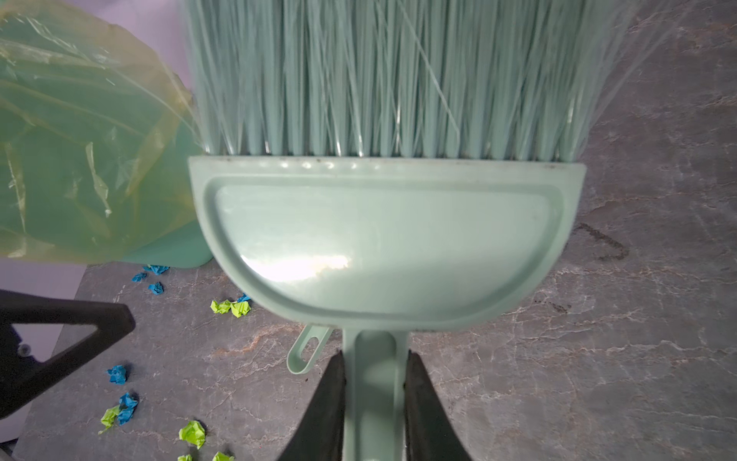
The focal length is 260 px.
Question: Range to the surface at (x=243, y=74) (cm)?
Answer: 7.7 centimetres

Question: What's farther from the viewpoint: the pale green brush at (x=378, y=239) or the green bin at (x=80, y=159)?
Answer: the green bin

